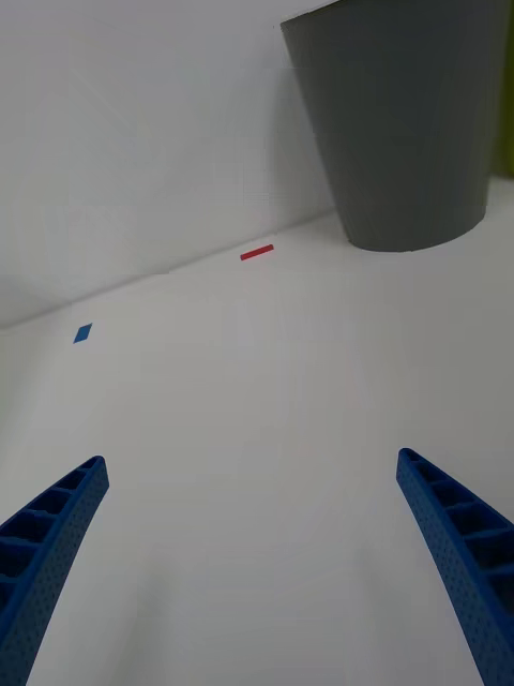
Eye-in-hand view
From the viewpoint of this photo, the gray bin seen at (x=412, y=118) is 356 mm away.
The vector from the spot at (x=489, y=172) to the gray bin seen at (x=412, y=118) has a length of 125 mm.
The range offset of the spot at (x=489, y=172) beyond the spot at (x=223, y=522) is 171 mm.
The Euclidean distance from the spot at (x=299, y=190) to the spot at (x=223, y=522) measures 450 mm.
